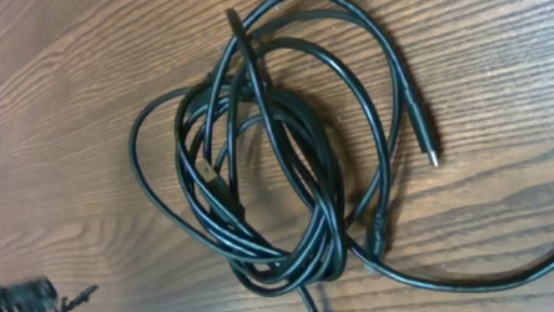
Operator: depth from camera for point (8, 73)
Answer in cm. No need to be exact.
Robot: 54 centimetres.
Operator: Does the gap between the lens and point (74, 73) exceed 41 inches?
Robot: Nope.
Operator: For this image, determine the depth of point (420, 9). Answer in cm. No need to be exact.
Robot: 20 centimetres.
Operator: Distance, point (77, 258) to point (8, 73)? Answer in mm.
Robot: 206 millimetres.
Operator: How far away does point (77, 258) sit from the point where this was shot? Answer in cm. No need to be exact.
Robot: 51 centimetres.
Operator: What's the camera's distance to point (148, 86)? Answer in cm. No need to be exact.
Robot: 36 centimetres.
